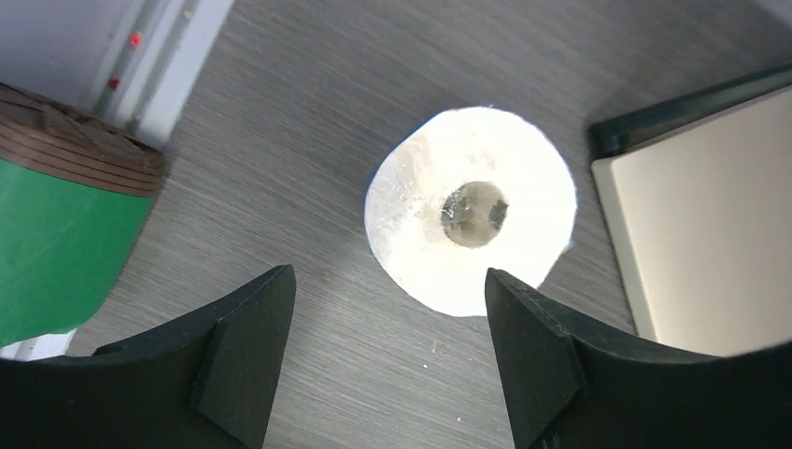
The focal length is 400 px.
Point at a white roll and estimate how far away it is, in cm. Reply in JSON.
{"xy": [471, 205], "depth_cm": 21.1}
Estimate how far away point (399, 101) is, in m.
0.298
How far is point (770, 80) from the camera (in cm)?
27.4
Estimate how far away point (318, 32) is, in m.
0.286
